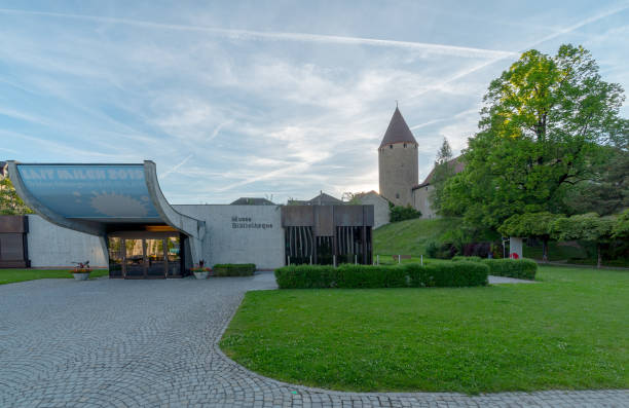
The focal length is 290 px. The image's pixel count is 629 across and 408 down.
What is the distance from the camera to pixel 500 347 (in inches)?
198

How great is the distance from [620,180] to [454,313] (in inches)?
900

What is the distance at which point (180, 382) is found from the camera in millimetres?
4254

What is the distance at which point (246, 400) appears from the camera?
374cm

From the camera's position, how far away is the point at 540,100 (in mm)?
21438

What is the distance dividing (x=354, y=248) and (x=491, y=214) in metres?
12.7

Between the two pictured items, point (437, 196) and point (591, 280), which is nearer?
point (591, 280)

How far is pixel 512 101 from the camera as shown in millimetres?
22562

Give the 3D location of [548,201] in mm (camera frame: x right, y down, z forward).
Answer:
(18020, -158, 22578)

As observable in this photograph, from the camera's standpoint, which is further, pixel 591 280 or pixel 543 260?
pixel 543 260

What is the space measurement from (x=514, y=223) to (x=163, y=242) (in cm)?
2388

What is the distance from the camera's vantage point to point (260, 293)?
35.5ft

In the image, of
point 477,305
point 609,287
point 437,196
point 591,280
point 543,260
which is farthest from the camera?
point 437,196

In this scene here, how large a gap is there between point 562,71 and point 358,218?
1915cm

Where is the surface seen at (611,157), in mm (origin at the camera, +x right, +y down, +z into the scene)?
(21381, -3335, 21125)

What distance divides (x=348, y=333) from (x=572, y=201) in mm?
24650

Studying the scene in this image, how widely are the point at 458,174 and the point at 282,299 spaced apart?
24.0 meters

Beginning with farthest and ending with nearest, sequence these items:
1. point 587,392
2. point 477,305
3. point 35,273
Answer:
point 35,273
point 477,305
point 587,392

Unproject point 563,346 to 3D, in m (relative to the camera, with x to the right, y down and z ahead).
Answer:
(4.31, 2.47, 5.07)

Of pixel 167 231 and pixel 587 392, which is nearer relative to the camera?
pixel 587 392

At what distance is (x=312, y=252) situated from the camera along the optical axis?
60.4 feet

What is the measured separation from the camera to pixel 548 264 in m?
22.4

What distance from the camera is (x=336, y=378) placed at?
162 inches
